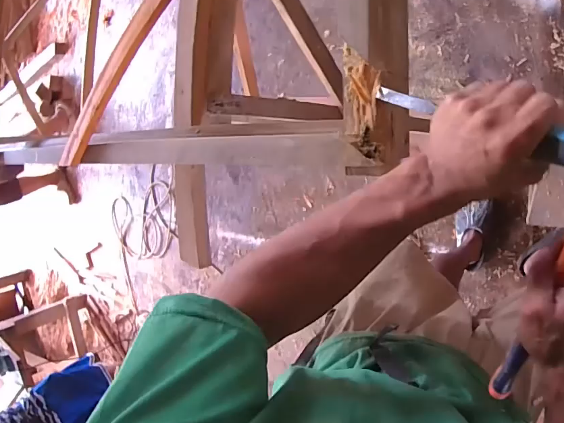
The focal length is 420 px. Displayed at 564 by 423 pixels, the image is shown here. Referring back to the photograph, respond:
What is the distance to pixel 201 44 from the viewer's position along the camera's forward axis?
0.678 m

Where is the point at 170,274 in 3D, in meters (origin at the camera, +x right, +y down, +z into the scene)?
(-0.560, 0.309, 1.996)

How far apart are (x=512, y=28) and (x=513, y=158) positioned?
3.562 feet

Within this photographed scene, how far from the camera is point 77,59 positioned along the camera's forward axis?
2.329 m

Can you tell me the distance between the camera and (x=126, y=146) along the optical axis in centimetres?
58.0

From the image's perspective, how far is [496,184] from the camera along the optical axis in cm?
27.7

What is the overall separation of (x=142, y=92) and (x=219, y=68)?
1372 mm

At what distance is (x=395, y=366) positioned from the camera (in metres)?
0.490

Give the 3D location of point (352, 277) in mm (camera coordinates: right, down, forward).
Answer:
(59, 57, 351)

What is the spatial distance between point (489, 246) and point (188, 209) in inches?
37.10

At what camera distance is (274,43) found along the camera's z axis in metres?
1.535

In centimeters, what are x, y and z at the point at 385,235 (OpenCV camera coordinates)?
(8.5, 2.0, 33.4)

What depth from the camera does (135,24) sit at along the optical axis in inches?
19.37

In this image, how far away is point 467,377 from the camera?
0.487 metres

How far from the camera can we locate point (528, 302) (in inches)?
11.89

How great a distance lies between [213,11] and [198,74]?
0.382 ft
